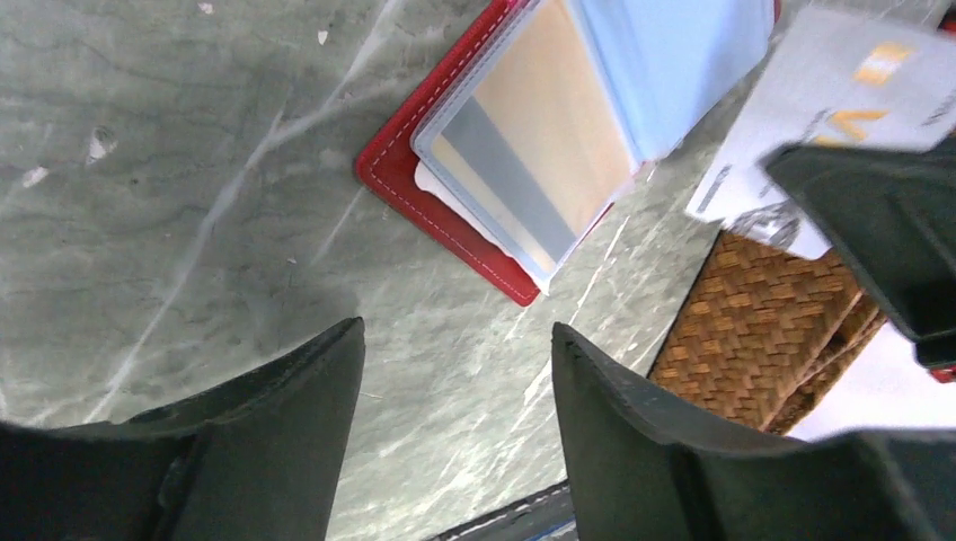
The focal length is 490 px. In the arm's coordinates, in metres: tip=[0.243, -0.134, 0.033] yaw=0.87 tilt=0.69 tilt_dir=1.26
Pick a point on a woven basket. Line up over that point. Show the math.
Woven basket: at (778, 321)
Where the gripper would land: (412, 287)
Offset right in the picture ≈ 0.203 m
Offset up in the picture ≈ -0.085 m
Picture right, in the arm's axes = (cos(yaw), sin(yaw)) = (cos(0.87), sin(0.87)) = (0.645, 0.764)
Picture up, in the arm's axes = (-sin(yaw), cos(yaw)) = (-0.764, 0.645)
Move = offset right * picture right + offset up * picture up = 0.203 * (0.645, 0.764) + (-0.085) * (-0.764, 0.645) = (0.196, 0.100) m
Target = tip + move = (0.243, -0.134) + (0.196, 0.100) = (0.439, -0.034) m
Length of the move = sqrt(0.196^2 + 0.100^2) = 0.220 m
Lined up before moving (within 0.02 m)? 0.220 >= 0.02, so no
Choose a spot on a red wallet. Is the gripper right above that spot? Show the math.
Red wallet: at (387, 162)
Where the gripper would land: (412, 287)
Offset right in the picture ≈ -0.008 m
Offset up in the picture ≈ 0.050 m
Picture right, in the arm's axes = (cos(yaw), sin(yaw)) = (cos(0.87), sin(0.87)) = (0.645, 0.764)
Picture up, in the arm's axes = (-sin(yaw), cos(yaw)) = (-0.764, 0.645)
Move = offset right * picture right + offset up * picture up = -0.008 * (0.645, 0.764) + 0.050 * (-0.764, 0.645) = (-0.043, 0.026) m
Target = tip + move = (0.243, -0.134) + (-0.043, 0.026) = (0.200, -0.108) m
Length of the move = sqrt((-0.043)^2 + 0.026^2) = 0.050 m
Lined up (within 0.02 m)? 0.050 >= 0.02, so no
